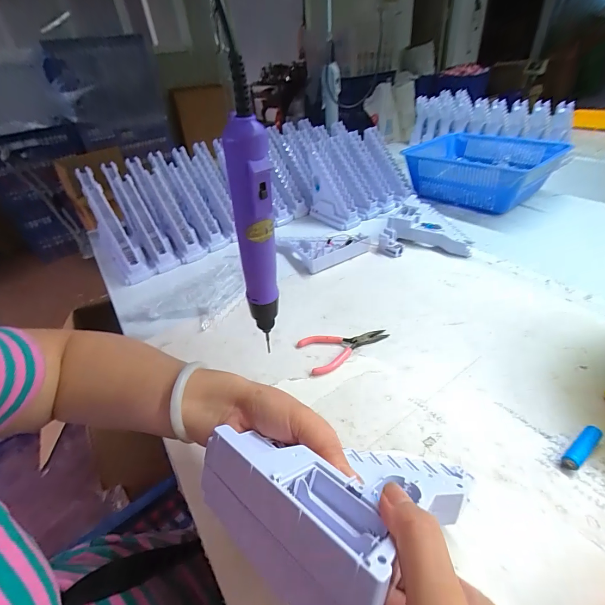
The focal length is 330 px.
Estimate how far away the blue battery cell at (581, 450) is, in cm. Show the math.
Opposite edges: (598, 428), (565, 468)
True size ~ 4.9 cm
Size in the image = sqrt((598 - 565)**2 + (468 - 428)**2) = 52 px
Depth = focal length * true size / size in the image = 330 * 4.9 / 52 = 31.1 cm
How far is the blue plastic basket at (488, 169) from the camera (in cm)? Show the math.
Opposite edges: (403, 150), (562, 164)
True size ~ 38.6 cm
Size in the image = sqrt((562 - 403)**2 + (164 - 150)**2) = 160 px
Depth = focal length * true size / size in the image = 330 * 38.6 / 160 = 79.6 cm
